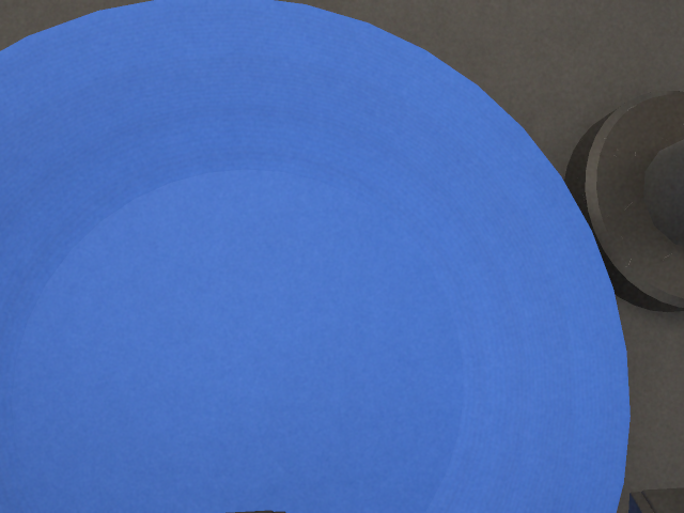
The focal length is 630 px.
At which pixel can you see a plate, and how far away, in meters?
(259, 279), 0.226 meters

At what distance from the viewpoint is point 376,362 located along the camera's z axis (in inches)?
8.97

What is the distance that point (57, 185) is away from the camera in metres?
0.215

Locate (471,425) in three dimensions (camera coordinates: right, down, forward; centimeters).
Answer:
(4.7, 6.2, 22.8)

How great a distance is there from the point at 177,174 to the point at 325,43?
70 mm

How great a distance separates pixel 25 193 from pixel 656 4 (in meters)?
0.270

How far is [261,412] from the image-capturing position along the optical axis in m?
0.219

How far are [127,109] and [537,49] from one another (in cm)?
16.6

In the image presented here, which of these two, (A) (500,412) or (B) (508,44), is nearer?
(A) (500,412)

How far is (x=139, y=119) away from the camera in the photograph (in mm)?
221

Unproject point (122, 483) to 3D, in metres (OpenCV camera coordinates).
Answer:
(-0.070, 0.073, 0.208)

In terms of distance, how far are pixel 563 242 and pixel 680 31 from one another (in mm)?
130

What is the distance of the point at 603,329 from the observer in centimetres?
22.4

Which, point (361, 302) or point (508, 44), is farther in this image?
point (508, 44)

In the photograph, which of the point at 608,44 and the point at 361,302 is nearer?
the point at 361,302

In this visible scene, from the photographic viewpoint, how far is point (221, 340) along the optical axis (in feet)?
0.723

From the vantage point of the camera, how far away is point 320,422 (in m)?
0.221

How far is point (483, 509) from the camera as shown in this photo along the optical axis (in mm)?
220
